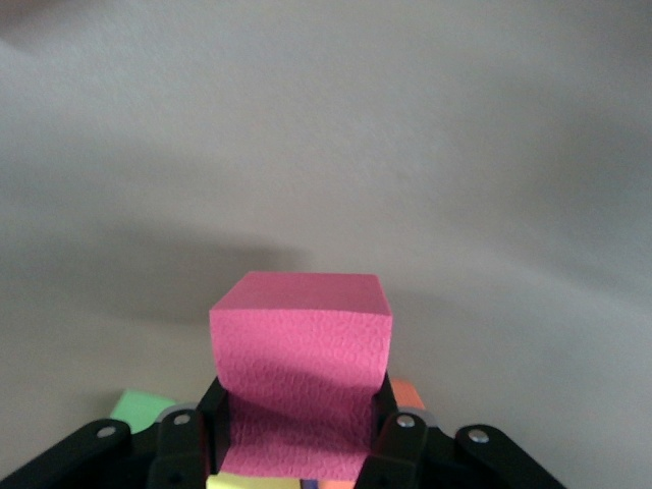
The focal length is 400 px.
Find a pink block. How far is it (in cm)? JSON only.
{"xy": [302, 338], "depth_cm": 12.9}
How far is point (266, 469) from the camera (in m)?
0.138
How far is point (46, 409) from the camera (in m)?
0.269
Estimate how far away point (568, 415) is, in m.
0.319
